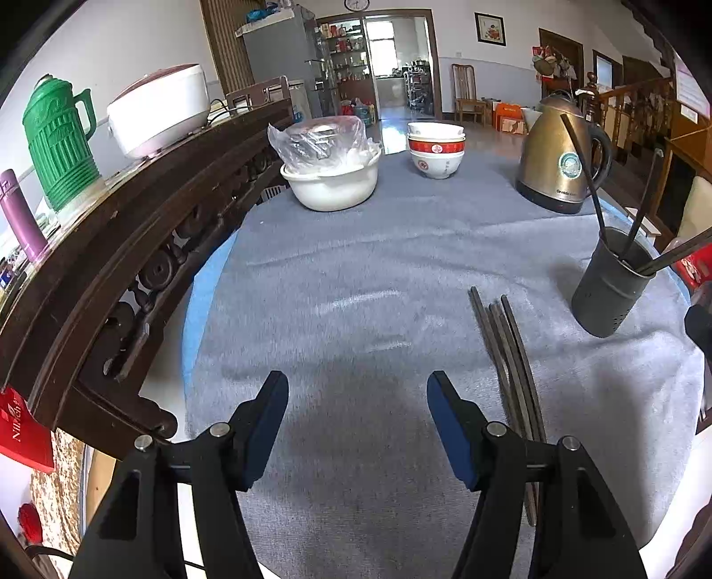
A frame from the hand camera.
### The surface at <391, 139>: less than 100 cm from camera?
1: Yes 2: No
2: No

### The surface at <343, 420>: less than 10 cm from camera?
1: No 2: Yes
1: No

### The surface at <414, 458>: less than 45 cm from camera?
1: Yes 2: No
1: Yes

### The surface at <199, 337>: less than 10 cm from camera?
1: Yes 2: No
2: No

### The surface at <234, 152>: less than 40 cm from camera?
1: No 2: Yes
1: No

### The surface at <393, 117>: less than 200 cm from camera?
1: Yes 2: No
2: No

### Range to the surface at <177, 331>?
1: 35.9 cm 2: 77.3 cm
1: 35.9 cm

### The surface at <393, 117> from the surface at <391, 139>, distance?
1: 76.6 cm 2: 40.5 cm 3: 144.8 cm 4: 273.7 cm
3: 144.8 cm

